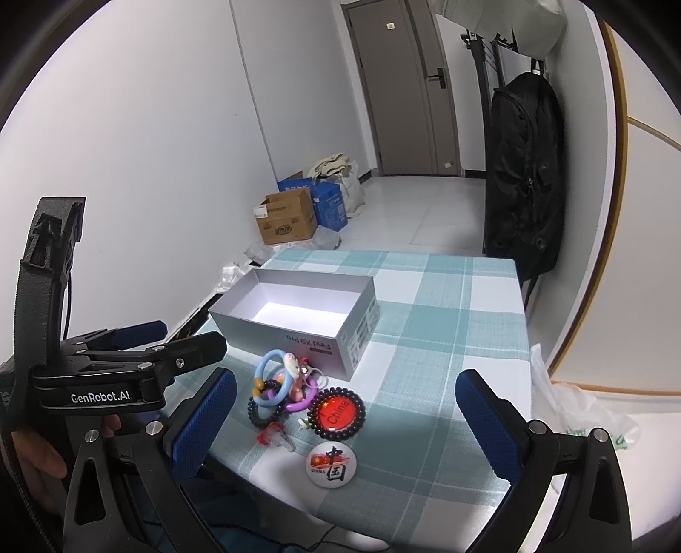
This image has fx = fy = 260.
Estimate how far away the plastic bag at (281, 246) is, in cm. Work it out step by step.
True span ≈ 50.2 cm
Edges: (246, 254), (340, 234)
Apparent span = √((340 - 246)² + (254 - 234)²) = 96 px
Distance = focal length × true span / apparent span = 260 × 50.2 / 96 = 136.0 cm
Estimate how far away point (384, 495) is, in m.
0.154
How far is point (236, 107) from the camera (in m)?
1.002
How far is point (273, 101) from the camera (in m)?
1.197
